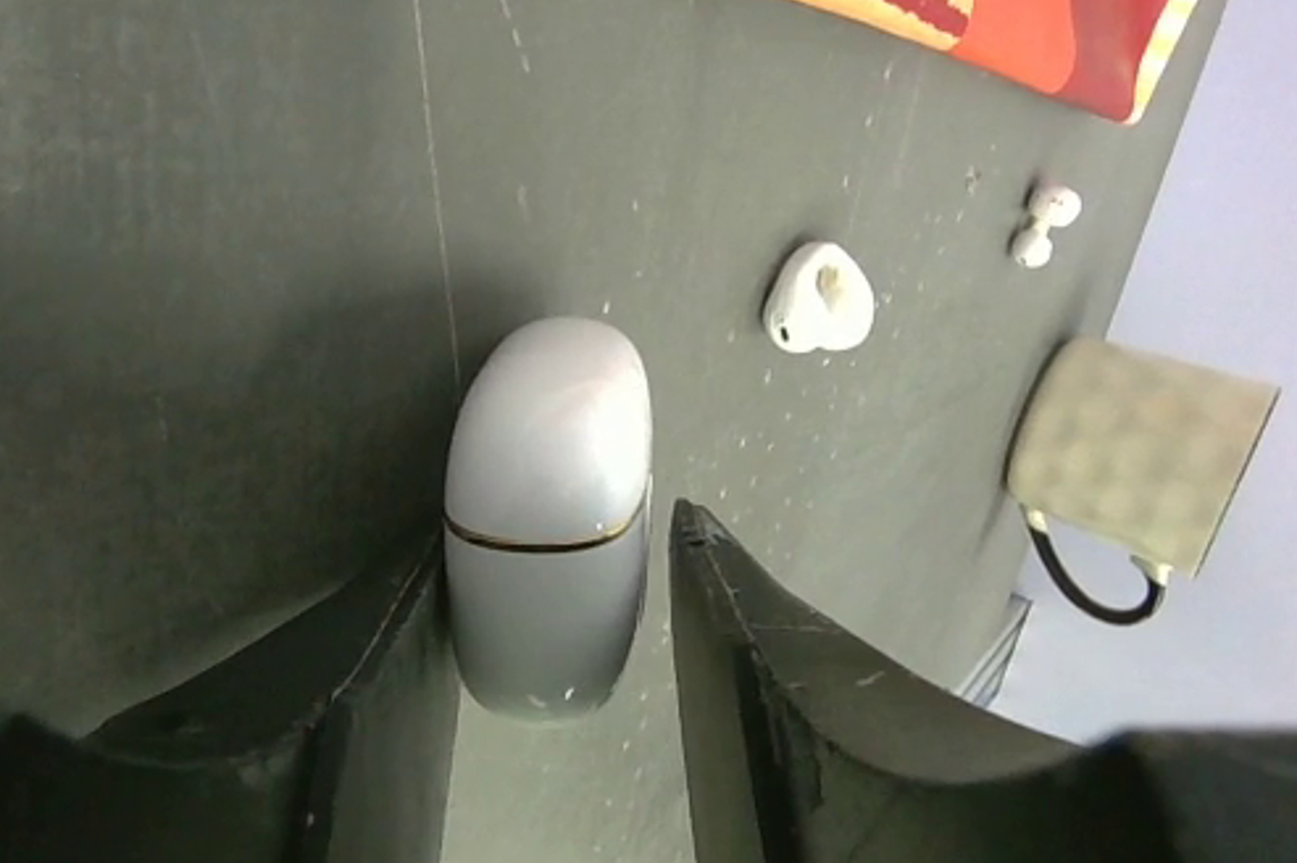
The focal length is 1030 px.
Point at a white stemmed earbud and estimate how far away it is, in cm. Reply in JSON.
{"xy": [1053, 206], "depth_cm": 33.4}
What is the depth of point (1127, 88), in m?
0.339
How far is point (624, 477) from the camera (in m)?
0.123
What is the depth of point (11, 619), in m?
0.102
